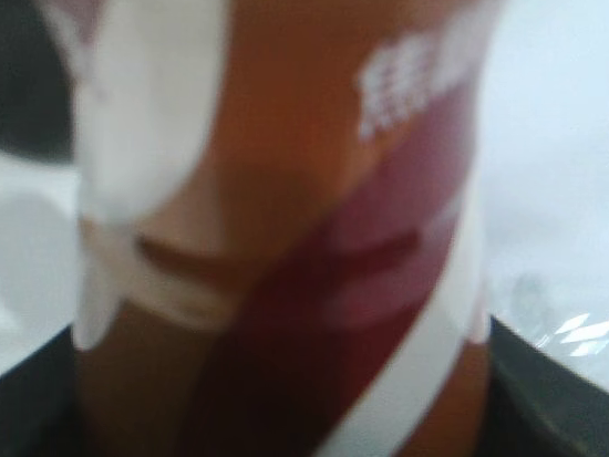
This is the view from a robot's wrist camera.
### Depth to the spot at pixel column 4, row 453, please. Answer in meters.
0.060 metres

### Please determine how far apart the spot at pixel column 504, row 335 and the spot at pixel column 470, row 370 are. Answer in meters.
0.014 metres

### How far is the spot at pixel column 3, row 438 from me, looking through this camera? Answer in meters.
0.063 metres

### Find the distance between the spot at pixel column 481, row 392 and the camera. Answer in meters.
0.079 metres

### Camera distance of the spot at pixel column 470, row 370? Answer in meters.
0.083 metres

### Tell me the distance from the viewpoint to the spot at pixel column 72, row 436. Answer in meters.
0.069 metres

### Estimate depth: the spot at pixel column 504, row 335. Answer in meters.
0.093 metres

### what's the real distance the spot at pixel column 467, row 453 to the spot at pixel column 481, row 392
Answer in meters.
0.009 metres

